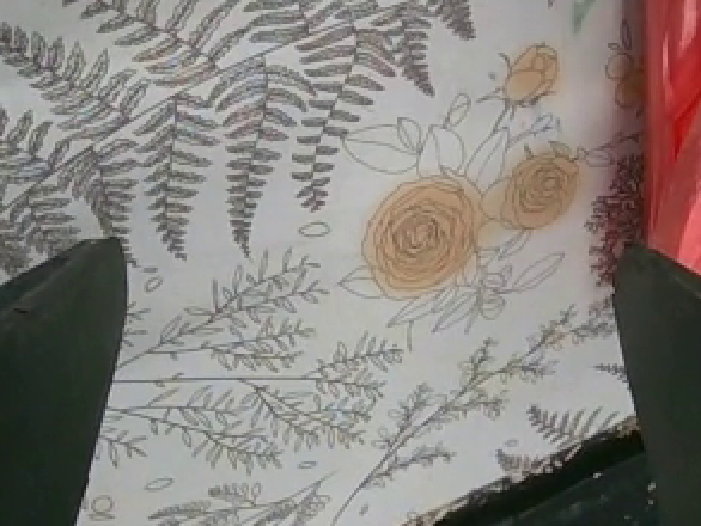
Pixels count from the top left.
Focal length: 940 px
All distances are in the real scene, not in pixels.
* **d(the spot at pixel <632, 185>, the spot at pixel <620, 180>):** 6 millimetres
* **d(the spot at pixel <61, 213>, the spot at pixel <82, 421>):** 109 millimetres
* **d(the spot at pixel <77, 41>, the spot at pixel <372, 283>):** 113 millimetres
